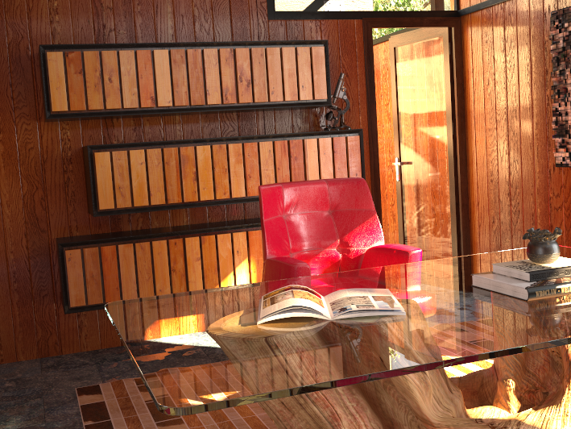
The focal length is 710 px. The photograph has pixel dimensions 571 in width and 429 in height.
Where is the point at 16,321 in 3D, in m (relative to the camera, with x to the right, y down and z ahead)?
(-1.54, 0.61, 4.07)

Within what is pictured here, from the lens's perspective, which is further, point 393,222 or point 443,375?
point 393,222

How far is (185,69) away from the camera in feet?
13.1

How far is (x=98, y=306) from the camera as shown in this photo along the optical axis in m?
3.93

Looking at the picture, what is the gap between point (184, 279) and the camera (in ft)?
13.3

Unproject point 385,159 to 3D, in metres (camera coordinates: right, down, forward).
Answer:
(0.85, -0.47, 6.14)

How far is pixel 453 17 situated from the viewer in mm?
4897

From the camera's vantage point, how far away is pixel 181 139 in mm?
4022

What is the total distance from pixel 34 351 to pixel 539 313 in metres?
3.09

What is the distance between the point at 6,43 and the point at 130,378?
197cm

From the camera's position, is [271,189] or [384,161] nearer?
[271,189]

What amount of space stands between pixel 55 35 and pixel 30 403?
203 cm

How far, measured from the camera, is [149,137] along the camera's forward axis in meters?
4.25

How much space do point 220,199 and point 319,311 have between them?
2173 millimetres

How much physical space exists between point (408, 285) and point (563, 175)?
2.13 meters

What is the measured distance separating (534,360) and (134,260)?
2328 mm

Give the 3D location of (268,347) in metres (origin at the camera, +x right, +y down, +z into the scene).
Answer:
(-0.04, 0.33, 1.79)

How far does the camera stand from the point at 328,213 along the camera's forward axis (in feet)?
11.6

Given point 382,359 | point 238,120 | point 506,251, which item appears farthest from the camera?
point 238,120

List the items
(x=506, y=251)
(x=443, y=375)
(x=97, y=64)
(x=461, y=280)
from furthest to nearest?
(x=97, y=64) > (x=506, y=251) > (x=461, y=280) > (x=443, y=375)

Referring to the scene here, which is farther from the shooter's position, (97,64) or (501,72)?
(501,72)

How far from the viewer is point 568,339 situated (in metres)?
1.72

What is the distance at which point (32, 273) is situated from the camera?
408 cm
